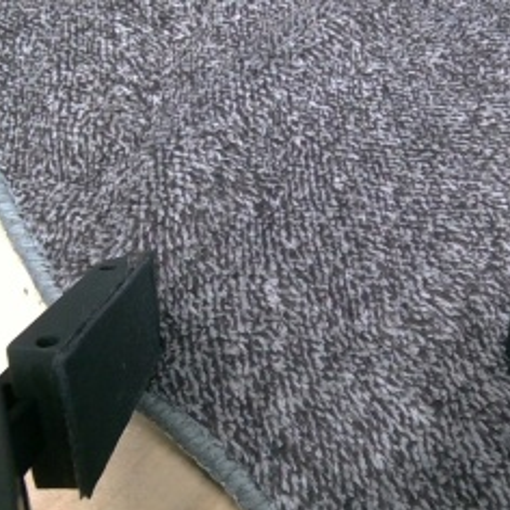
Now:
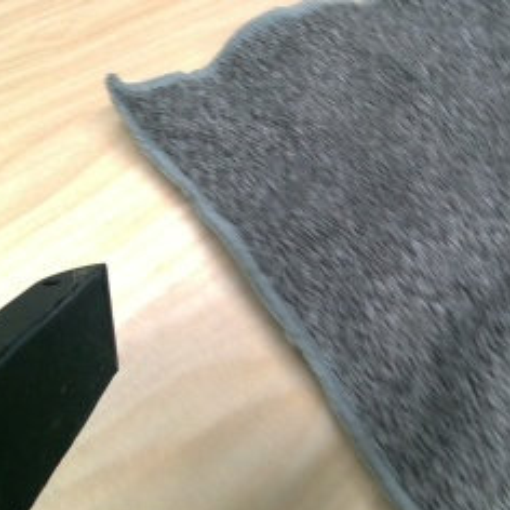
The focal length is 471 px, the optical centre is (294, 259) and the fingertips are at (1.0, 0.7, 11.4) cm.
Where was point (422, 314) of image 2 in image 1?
[123, 103]
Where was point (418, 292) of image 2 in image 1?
[120, 80]
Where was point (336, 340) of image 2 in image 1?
[11, 140]
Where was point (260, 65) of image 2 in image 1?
out of view
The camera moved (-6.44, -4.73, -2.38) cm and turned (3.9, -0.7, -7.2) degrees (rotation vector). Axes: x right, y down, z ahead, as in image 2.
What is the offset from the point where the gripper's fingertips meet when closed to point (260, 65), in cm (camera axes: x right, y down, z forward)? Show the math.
Same point in image 1: out of view, so can't triangulate
Depth by eye ≈ 20.3 cm
Right of the camera = (x − centre x) × depth / focal length = (260 − 294) × 20.3 / 471 = -1.5 cm
Down from the camera = (y − centre y) × depth / focal length = (65 − 259) × 20.3 / 471 = -8.4 cm
From the fingertips = (right, down, depth) − fingertips = (-1.5, -8.4, 20.3) − (1.0, 0.7, 11.4) = (-2.5, -9.1, 8.9) cm
Would closing now pinch that exact spot? no
